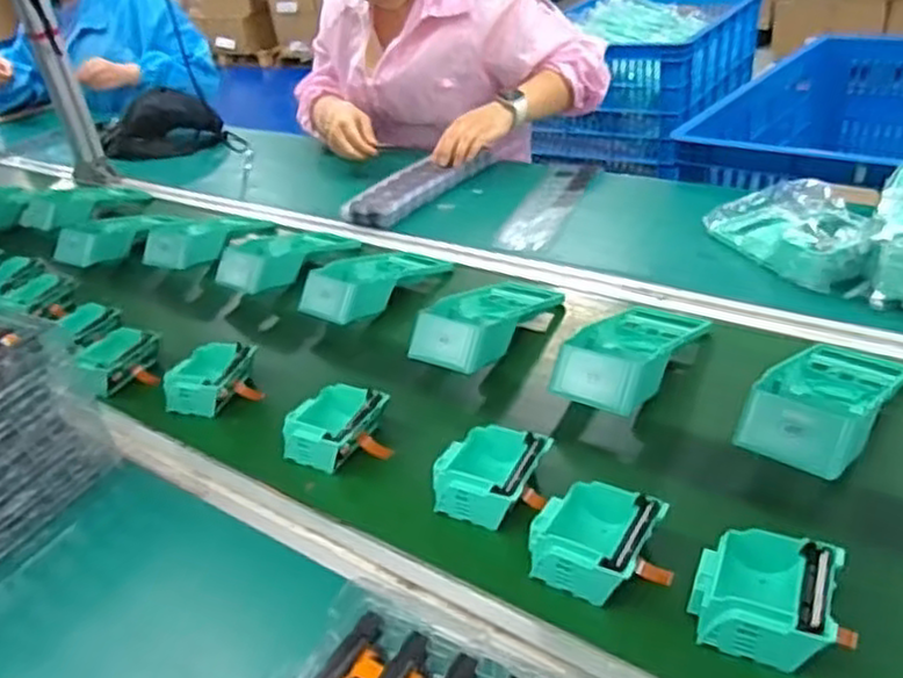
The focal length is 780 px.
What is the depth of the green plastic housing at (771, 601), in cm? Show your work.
Edges: (696, 636), (858, 636)
True size ≈ 10.0 cm
Size in the image = 858 - 696 = 162 px
Distance = focal length · true size / size in the image = 780 · 10.0 / 162 = 48.1 cm
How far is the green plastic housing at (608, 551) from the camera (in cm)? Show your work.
Edges: (529, 572), (672, 573)
True size ≈ 9.8 cm
Size in the image = √((672 - 529)² + (573 - 572)²) = 143 px
Distance = focal length · true size / size in the image = 780 · 9.8 / 143 = 53.5 cm
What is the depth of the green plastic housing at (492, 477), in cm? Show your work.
Edges: (509, 428), (456, 519)
True size ≈ 8.2 cm
Size in the image = √((509 - 456)² + (519 - 428)²) = 105 px
Distance = focal length · true size / size in the image = 780 · 8.2 / 105 = 60.9 cm
